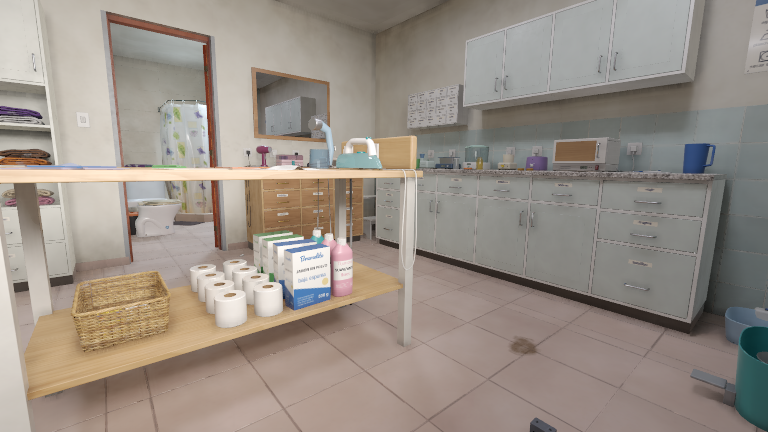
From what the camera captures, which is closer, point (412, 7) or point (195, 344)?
point (195, 344)

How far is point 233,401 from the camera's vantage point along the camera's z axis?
1.254 meters

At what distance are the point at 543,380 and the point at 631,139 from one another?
6.074ft

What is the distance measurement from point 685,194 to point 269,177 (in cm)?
204.3

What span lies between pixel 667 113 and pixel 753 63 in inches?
16.48

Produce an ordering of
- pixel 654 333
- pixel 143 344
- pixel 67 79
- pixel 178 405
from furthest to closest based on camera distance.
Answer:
pixel 67 79 > pixel 654 333 > pixel 178 405 > pixel 143 344

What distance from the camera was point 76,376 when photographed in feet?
2.893

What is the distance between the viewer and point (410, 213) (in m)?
1.562

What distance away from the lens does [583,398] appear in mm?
1296

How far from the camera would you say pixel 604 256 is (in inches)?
80.63

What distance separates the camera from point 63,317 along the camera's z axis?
121.6 centimetres

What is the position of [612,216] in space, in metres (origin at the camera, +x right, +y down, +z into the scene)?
(1.363, 0.003, 1.998)

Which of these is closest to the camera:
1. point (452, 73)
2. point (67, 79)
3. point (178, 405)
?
point (178, 405)

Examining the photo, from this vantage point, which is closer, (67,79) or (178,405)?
(178,405)

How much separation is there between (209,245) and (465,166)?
281.7cm

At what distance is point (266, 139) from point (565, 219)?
291.9 cm

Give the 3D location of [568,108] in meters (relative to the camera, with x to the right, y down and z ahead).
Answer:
(1.441, -0.840, 2.617)

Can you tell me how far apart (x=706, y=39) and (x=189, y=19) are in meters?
3.865

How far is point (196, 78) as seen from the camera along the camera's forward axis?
6.002 meters

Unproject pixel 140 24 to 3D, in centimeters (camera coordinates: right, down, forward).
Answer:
(-205.6, -161.7, 282.8)

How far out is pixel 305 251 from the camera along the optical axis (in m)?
1.300

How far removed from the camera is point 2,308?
2.497ft

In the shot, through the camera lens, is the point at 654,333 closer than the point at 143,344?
No
